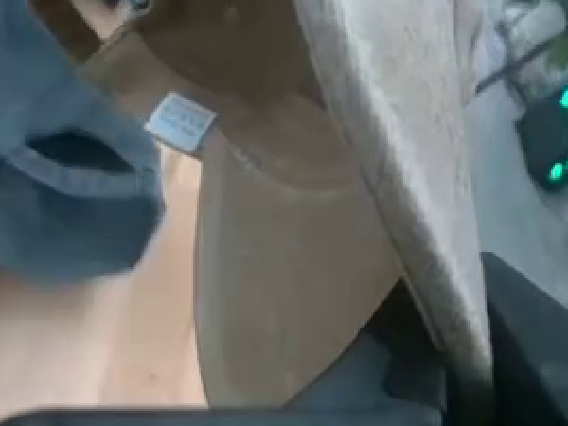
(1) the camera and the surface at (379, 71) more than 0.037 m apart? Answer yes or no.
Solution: Yes.
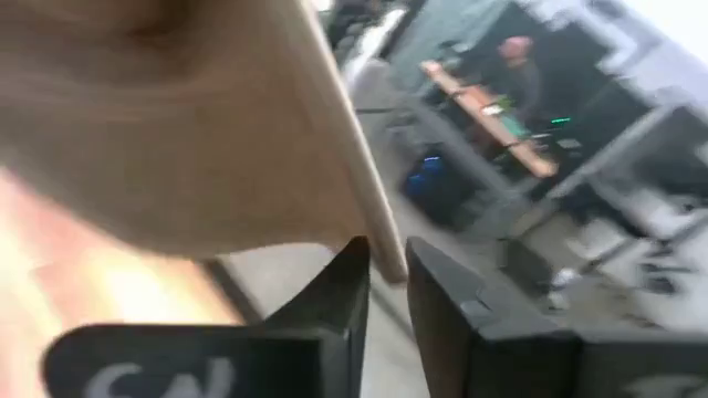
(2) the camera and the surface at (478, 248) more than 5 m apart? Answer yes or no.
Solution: No.
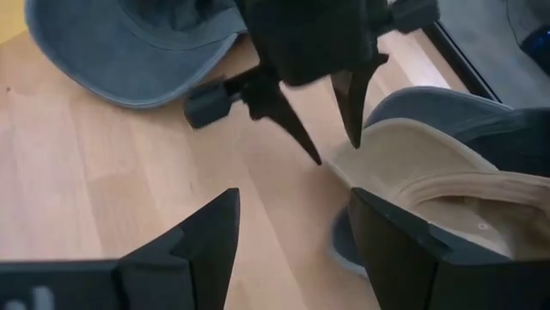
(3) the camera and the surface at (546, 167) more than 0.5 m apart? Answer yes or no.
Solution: No.
